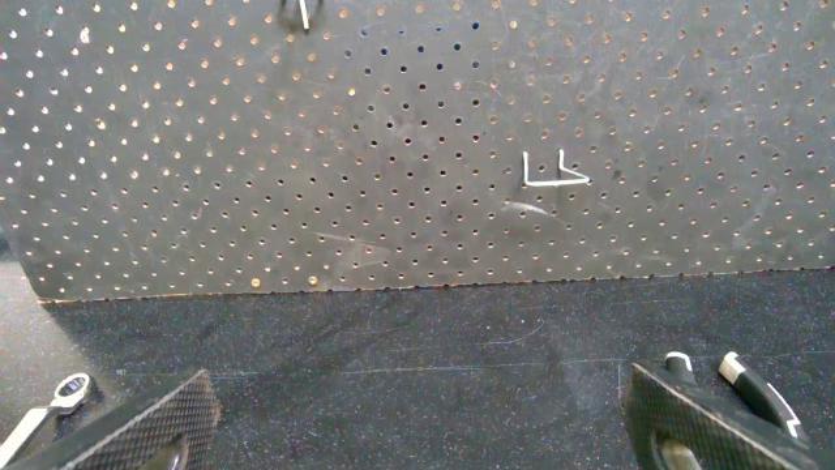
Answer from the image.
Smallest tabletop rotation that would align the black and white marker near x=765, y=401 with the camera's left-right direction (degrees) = 81°
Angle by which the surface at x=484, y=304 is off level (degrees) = 0°
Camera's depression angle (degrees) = 30°
